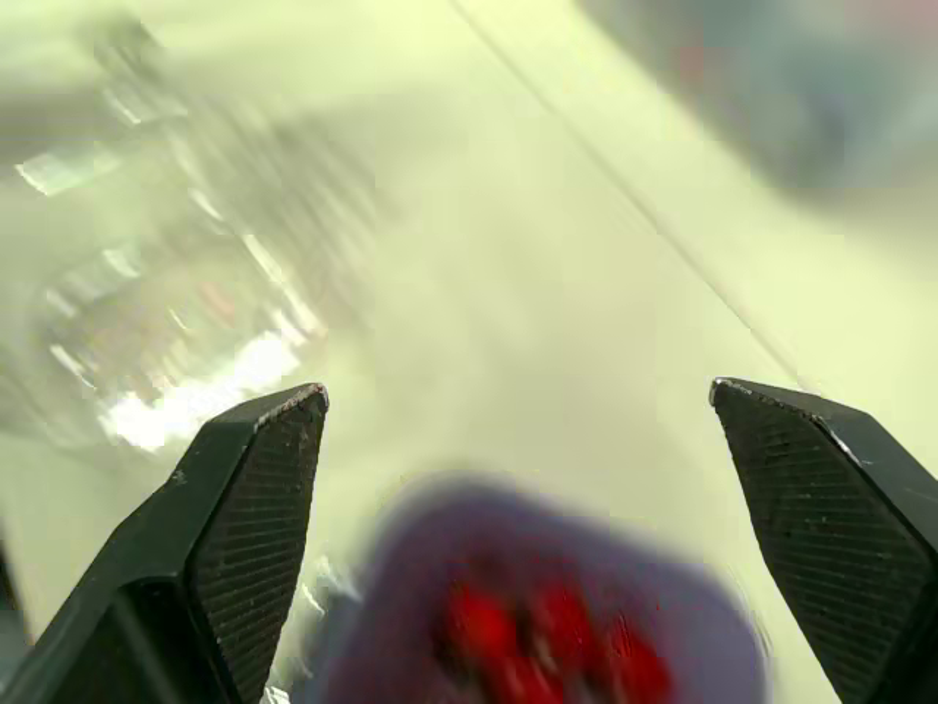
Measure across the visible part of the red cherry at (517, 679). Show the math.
True size ≈ 2.7 cm
Edge pixels: (487, 679), (559, 679)
Size in pixels = 559 - 487 = 72 px
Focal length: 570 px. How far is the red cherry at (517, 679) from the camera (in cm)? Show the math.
Distance = focal length * true size / size in pixels = 570 * 2.7 / 72 = 21.4 cm
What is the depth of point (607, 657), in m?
0.216
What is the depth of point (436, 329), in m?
0.316
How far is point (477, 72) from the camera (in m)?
0.414
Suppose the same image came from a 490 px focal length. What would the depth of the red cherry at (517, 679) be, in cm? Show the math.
Distance = focal length * true size / size in pixels = 490 * 2.7 / 72 = 18.4 cm
